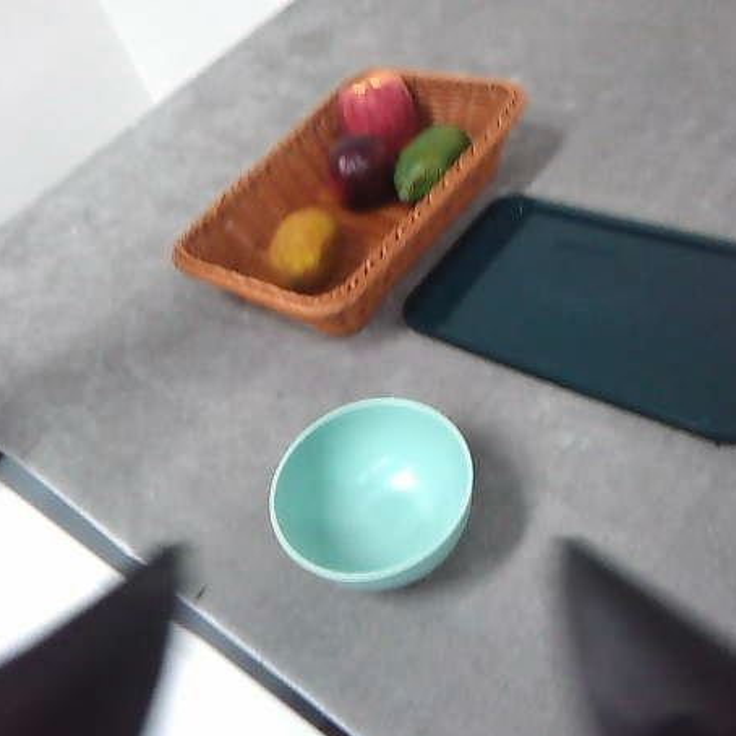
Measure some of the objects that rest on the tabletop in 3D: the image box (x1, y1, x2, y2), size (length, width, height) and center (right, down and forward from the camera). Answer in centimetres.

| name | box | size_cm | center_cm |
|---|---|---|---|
| mint green bowl | [269, 399, 473, 588] | [11.8, 11.1, 5.8] | [0.5, 8.3, 43.2] |

